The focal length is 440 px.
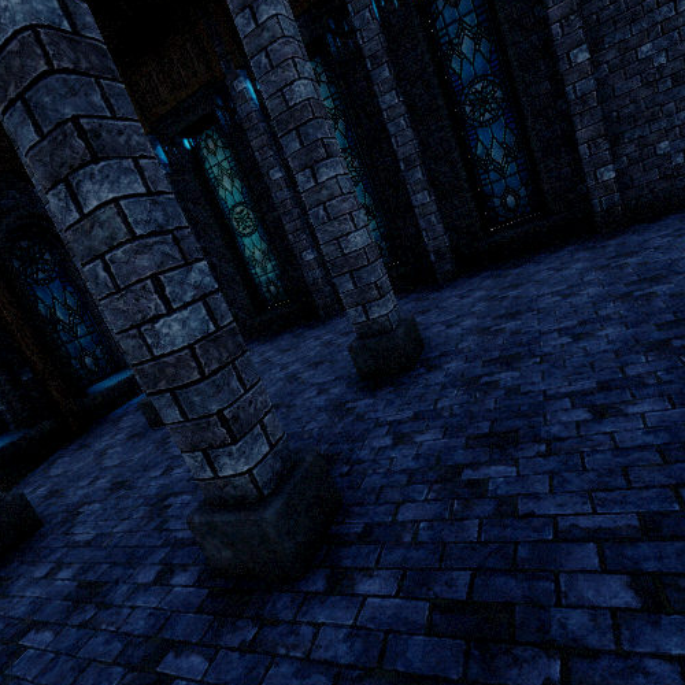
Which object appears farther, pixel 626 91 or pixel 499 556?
pixel 626 91

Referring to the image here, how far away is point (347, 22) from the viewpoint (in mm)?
8695

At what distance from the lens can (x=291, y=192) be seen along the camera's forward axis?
10.2m

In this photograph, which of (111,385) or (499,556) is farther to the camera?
(111,385)

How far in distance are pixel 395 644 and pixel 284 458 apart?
121 centimetres

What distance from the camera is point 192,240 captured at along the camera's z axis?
2566 mm

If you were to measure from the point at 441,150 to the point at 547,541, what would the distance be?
8.29m

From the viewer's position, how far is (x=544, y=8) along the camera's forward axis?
761 centimetres

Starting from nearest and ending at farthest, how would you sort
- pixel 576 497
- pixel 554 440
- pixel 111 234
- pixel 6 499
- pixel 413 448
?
pixel 111 234 → pixel 576 497 → pixel 554 440 → pixel 413 448 → pixel 6 499

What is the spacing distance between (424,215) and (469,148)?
1.52 m

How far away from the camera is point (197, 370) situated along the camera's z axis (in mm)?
2380

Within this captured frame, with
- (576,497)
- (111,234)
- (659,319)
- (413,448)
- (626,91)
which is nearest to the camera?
(111,234)

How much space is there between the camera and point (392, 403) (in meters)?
4.55

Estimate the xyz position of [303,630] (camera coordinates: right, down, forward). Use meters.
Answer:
(-0.21, 1.50, 2.23)

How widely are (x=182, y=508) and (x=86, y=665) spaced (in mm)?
1537

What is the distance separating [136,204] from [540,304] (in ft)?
16.5

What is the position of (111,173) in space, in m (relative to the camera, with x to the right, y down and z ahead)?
(-1.17, -0.85, 2.18)

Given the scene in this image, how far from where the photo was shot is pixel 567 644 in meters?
1.73

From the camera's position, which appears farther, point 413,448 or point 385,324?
point 385,324

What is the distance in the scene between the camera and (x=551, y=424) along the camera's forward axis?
318 cm

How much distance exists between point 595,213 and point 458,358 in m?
5.13

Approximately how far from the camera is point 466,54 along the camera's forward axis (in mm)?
8420

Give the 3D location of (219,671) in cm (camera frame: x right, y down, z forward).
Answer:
(-63, 168, 216)
